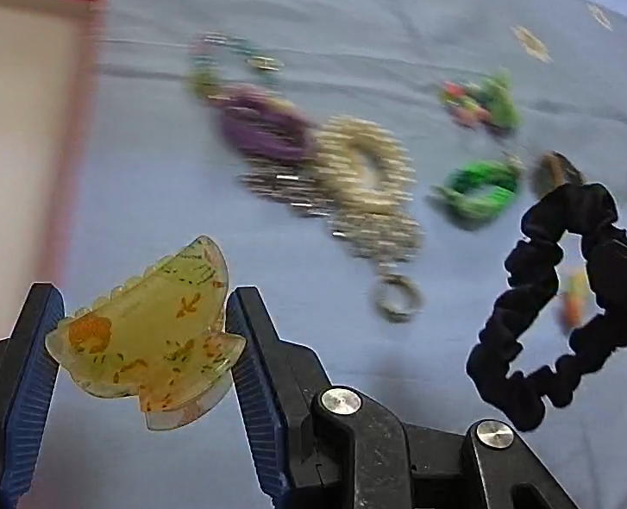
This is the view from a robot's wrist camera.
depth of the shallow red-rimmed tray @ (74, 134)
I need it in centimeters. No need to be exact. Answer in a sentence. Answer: From the lens, the shallow red-rimmed tray @ (74, 134) is about 22cm away.
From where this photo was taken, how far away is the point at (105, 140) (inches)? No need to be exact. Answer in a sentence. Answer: The point at (105, 140) is at a depth of 9in.
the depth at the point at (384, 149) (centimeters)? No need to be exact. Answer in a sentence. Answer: The point at (384, 149) is at a depth of 30cm.
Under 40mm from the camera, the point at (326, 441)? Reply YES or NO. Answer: NO
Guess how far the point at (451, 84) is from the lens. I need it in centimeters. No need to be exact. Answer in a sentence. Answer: The point at (451, 84) appears at a camera distance of 38cm.
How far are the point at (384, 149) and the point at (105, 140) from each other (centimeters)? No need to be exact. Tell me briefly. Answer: Straight-line distance, the point at (384, 149) to the point at (105, 140): 15cm.
